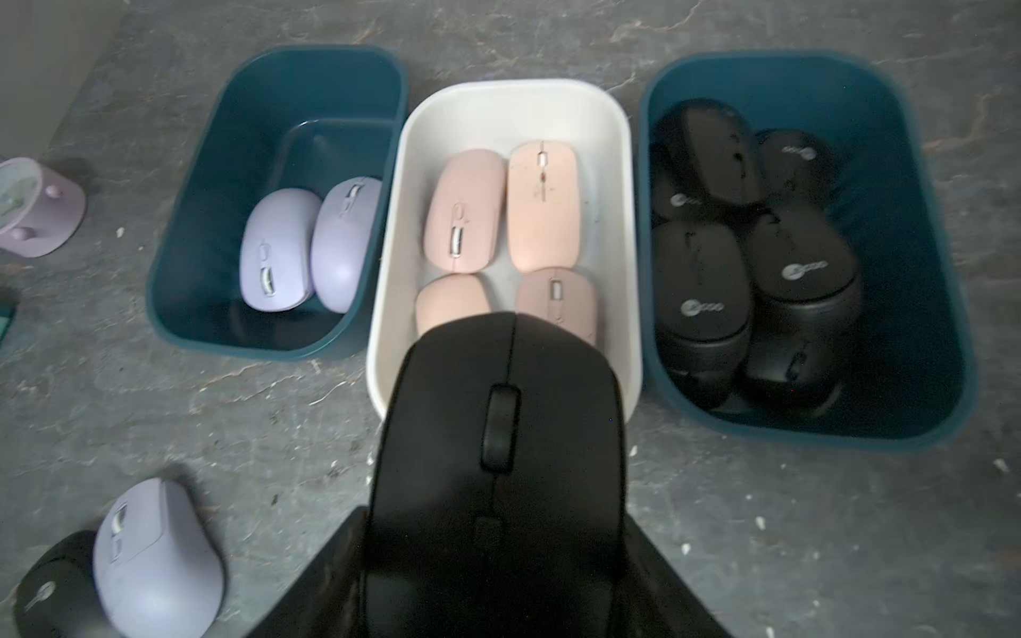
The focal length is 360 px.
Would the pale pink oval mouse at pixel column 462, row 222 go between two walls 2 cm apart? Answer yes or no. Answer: No.
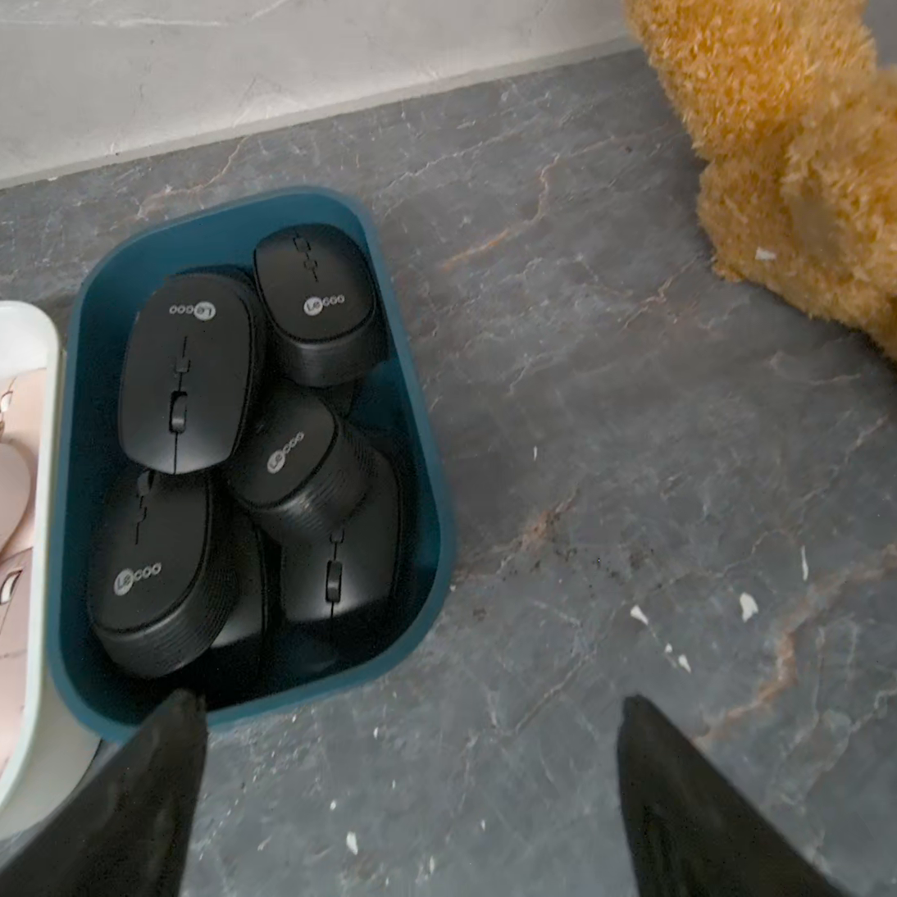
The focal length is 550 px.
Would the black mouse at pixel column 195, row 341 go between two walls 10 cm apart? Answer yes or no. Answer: Yes.
